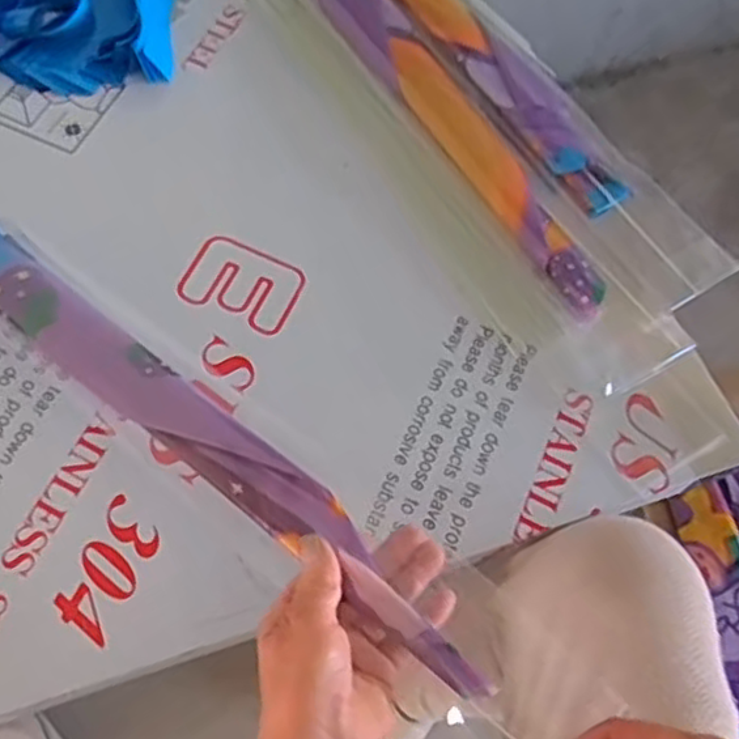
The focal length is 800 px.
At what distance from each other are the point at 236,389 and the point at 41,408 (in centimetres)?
14.5

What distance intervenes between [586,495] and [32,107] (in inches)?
22.47

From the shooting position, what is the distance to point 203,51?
2.505ft

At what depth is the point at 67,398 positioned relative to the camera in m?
0.58

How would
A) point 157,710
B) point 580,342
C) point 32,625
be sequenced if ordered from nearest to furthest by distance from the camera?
point 32,625, point 580,342, point 157,710

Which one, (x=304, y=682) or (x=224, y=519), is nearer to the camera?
(x=304, y=682)

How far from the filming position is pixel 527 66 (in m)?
0.77

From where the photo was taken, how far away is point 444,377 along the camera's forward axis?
63.2 cm

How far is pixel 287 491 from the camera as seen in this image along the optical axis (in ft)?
1.57

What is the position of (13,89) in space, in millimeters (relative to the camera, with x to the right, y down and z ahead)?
(-321, -251, 705)

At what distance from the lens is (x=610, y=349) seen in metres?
0.65

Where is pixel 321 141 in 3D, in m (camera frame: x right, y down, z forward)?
(-0.046, -0.203, 0.733)

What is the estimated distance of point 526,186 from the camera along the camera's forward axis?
0.71 metres

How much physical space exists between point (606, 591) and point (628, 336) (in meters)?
0.22

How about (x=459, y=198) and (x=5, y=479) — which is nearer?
(x=5, y=479)

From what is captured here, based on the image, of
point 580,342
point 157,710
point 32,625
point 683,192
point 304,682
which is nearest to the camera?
point 304,682

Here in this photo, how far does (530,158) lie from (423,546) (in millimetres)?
400

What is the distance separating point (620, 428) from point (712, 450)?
0.07m

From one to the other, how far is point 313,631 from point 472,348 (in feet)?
1.01

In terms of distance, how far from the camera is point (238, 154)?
731mm

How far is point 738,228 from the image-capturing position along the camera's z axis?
129.9 cm

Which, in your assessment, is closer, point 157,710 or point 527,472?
point 527,472

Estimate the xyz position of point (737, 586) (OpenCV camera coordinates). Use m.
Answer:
(0.411, 0.247, 0.943)
